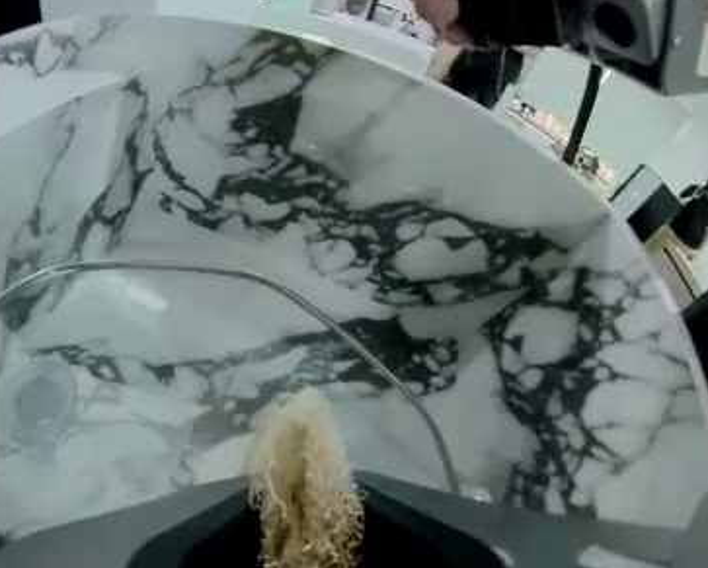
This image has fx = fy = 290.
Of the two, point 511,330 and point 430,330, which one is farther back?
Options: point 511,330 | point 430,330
point 430,330
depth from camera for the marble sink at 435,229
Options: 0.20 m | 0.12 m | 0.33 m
0.20 m
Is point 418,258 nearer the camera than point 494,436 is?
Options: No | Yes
No
